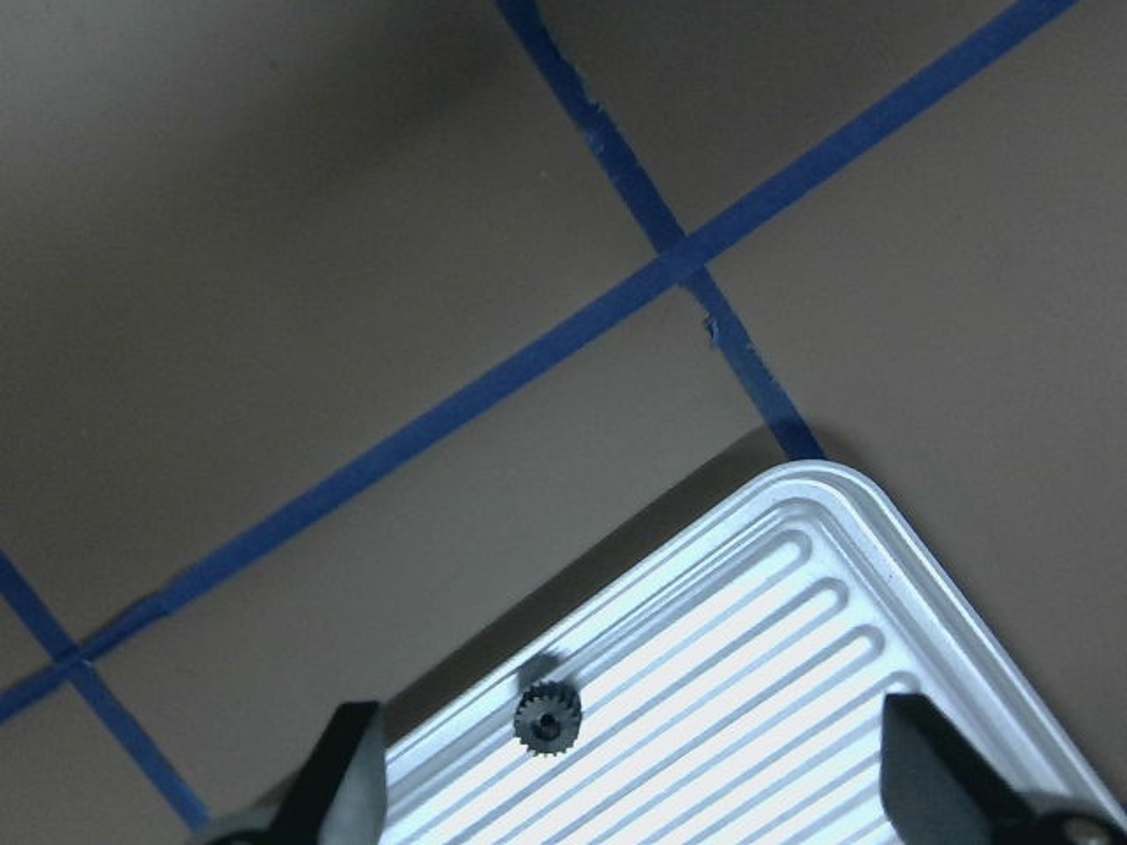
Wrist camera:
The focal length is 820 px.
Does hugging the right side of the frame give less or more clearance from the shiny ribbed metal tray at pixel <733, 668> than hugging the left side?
Less

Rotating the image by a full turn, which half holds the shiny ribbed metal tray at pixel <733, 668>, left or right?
Right

